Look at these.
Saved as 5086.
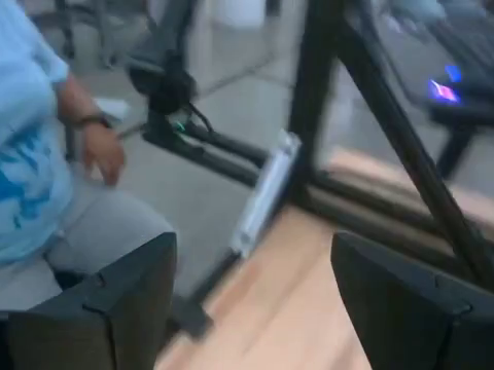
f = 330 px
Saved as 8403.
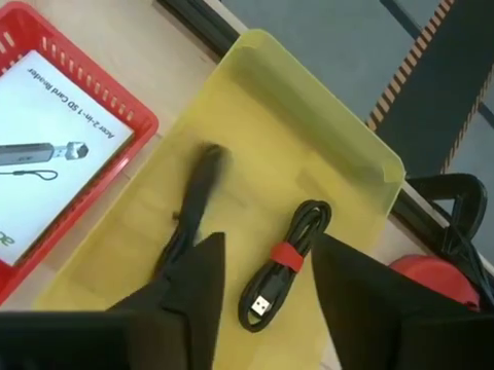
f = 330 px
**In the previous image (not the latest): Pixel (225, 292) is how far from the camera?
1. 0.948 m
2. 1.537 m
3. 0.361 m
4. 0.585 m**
3. 0.361 m

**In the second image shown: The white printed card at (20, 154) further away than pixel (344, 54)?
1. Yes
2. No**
2. No

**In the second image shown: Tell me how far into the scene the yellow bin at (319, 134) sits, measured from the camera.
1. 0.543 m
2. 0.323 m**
2. 0.323 m

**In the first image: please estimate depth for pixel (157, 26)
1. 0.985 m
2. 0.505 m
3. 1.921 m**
2. 0.505 m

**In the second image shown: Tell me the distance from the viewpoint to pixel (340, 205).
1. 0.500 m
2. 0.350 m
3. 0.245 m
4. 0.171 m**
2. 0.350 m

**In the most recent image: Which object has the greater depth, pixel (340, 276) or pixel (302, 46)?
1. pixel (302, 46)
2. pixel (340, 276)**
1. pixel (302, 46)

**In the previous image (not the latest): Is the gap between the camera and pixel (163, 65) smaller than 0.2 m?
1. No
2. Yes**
1. No

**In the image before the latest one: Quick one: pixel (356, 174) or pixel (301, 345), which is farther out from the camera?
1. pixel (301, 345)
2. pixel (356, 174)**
2. pixel (356, 174)

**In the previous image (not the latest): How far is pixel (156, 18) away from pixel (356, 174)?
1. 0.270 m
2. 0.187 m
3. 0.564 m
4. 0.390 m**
4. 0.390 m

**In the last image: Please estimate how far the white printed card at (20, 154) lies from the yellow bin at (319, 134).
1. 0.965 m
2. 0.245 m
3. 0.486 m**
2. 0.245 m

